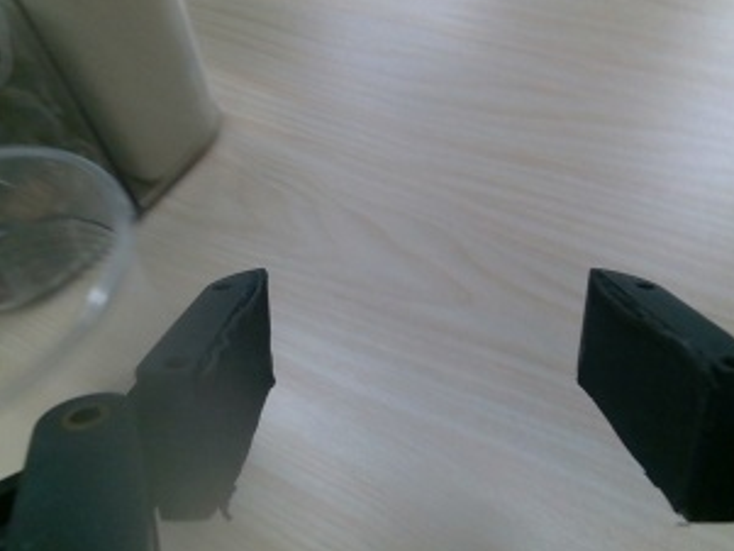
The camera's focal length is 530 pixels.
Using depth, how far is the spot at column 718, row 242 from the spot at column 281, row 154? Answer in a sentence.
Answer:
The estimated distance from the spot at column 281, row 154 to the spot at column 718, row 242 is 7.6 inches.
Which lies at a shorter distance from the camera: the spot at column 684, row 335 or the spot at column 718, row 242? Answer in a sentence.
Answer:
Comparing the spot at column 684, row 335 and the spot at column 718, row 242, the smaller distance from the camera belongs to the spot at column 684, row 335.
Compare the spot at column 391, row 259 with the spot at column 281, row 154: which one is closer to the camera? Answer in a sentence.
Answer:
Out of the spot at column 391, row 259 and the spot at column 281, row 154, closest to the camera is the spot at column 391, row 259.
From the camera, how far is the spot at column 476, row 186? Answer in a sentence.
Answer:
Along the camera's viewing axis, the spot at column 476, row 186 is 9.3 inches out.
